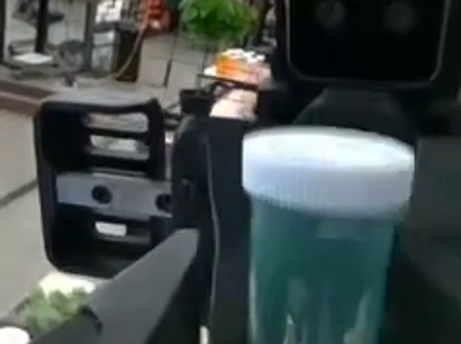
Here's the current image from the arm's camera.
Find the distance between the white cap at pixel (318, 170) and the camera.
approx. 9.0 centimetres
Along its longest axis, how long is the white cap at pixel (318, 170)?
approx. 2.4 centimetres
